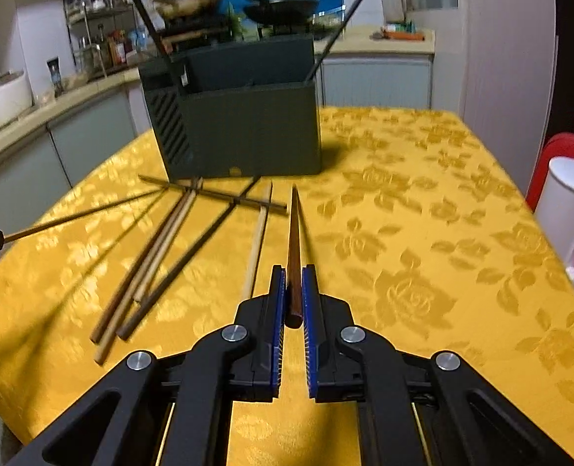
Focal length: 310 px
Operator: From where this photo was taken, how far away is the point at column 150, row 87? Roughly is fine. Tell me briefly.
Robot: Close to 31cm.
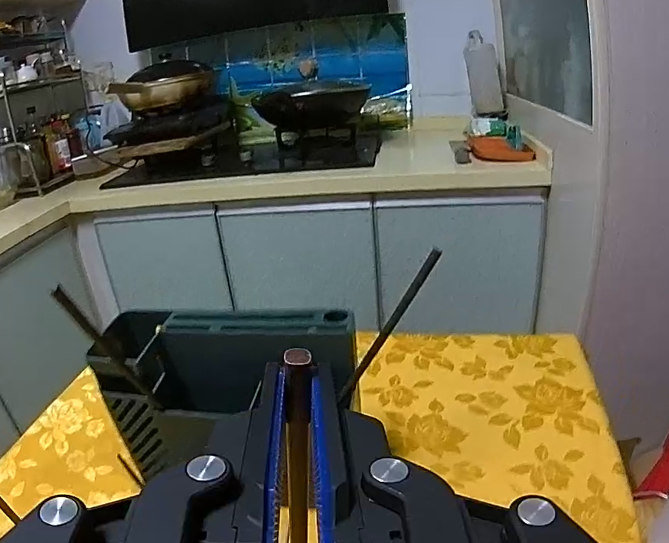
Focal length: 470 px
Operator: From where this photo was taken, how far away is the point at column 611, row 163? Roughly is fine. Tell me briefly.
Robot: Close to 63cm.
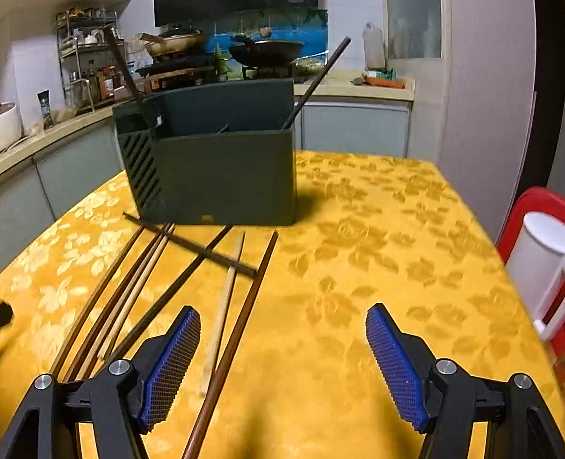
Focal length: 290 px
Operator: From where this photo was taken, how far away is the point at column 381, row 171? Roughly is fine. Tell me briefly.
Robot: Close to 48cm.
